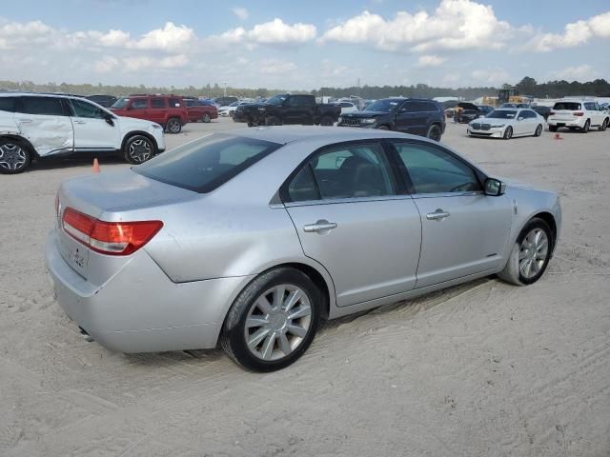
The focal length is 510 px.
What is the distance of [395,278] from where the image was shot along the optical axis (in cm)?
380

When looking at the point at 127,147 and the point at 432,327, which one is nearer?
the point at 432,327

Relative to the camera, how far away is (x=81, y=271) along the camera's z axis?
2.97 meters

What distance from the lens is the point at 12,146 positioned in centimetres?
1079

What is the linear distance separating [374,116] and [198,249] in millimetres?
16454

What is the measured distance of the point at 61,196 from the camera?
3.40m

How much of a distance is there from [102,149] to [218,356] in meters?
9.74

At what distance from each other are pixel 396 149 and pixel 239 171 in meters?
1.33

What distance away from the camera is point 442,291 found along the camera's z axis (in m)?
4.73

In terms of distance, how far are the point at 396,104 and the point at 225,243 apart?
56.6ft

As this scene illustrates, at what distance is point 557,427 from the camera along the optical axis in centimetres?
282

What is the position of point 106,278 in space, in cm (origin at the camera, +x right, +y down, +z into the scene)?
(-108, 27, 278)

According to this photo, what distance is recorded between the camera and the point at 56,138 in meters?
11.2

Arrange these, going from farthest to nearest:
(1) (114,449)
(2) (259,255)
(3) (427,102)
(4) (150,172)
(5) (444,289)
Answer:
1. (3) (427,102)
2. (5) (444,289)
3. (4) (150,172)
4. (2) (259,255)
5. (1) (114,449)

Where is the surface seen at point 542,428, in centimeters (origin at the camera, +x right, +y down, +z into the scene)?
(130, 110, 281)

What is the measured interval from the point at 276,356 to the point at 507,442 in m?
1.43

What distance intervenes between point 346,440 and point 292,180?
5.19 ft

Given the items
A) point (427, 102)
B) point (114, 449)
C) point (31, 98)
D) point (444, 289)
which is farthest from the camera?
point (427, 102)

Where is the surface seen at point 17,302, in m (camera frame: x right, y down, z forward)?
(-2.38, 0.61, 4.25)

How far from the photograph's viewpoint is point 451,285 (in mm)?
4273

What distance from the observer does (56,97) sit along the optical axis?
1133 centimetres

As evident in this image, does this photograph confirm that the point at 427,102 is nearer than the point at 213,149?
No

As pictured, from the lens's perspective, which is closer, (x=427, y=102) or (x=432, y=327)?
(x=432, y=327)
